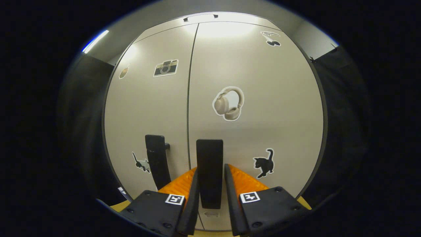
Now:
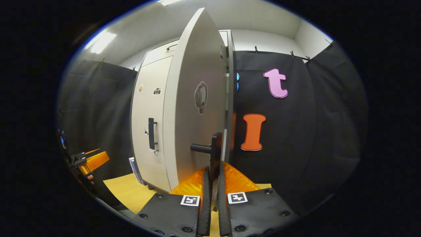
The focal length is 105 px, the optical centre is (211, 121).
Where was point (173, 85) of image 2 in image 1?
moved
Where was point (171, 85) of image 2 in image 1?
moved
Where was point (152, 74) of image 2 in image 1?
[142, 56]
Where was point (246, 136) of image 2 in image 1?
hidden
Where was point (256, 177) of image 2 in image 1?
hidden
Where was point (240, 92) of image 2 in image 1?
hidden
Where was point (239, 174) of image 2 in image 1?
on the gripper
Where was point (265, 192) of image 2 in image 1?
on the gripper
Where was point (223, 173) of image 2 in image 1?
on the gripper
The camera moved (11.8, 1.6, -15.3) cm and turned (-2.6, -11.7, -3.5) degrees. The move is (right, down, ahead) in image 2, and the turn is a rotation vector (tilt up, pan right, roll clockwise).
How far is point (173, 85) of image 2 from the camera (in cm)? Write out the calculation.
Same point in image 1: it moved, so can't triangulate
Depth ~ 10.3 cm
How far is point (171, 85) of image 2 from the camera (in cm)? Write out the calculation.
Same point in image 1: it moved, so can't triangulate
Depth ~ 10.4 cm
